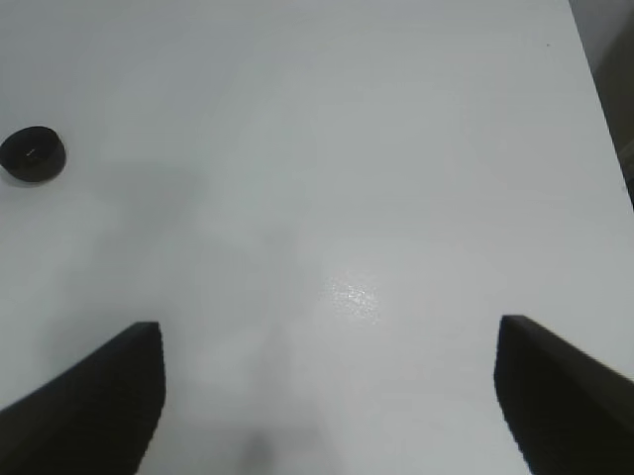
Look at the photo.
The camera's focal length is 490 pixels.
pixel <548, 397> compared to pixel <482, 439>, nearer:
pixel <548, 397>
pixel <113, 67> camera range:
470 mm
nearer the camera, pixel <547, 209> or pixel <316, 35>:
pixel <547, 209>
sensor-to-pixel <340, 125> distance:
449 mm
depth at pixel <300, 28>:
507 mm
